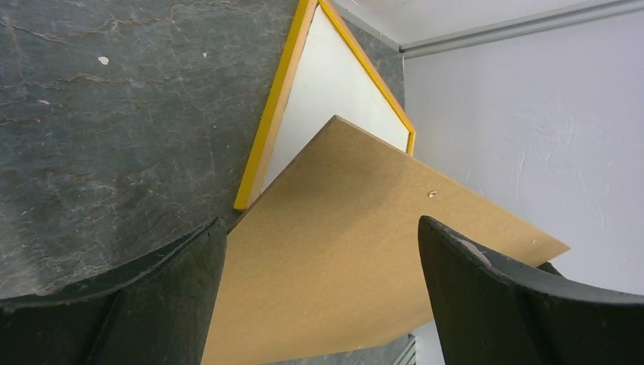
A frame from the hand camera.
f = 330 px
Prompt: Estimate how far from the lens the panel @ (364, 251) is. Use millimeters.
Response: 215 millimeters

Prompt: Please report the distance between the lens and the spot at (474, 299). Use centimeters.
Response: 9.3 centimeters

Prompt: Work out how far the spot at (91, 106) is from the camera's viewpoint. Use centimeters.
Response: 25.4 centimeters

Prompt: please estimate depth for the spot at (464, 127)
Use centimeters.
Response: 74.9 centimeters

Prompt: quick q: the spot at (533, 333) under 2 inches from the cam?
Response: no

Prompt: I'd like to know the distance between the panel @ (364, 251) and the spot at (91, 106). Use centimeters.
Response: 23.7 centimeters

